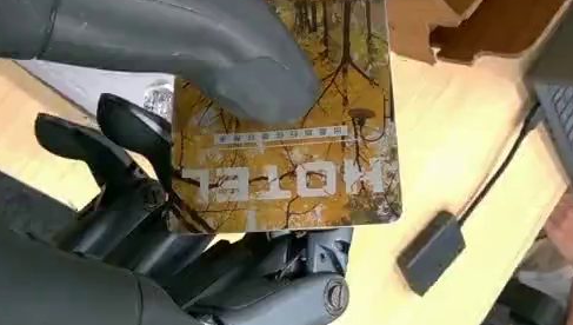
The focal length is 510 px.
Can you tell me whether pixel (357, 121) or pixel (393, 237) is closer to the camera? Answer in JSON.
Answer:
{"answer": "pixel (357, 121)"}
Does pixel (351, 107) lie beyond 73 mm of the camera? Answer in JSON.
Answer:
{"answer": true}
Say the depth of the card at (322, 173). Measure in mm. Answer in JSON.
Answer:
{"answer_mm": 119}
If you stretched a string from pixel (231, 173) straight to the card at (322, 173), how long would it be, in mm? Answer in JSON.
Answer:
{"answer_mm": 22}
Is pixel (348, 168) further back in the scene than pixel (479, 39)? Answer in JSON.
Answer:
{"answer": false}
